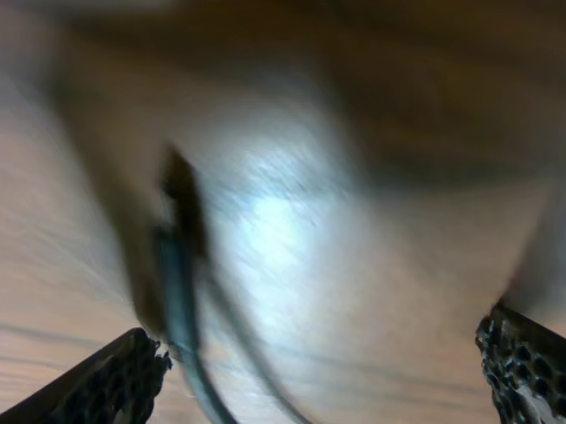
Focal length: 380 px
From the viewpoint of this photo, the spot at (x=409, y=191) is 7 cm away.
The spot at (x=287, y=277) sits 9 cm from the camera.
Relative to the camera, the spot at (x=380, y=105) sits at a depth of 6 cm.
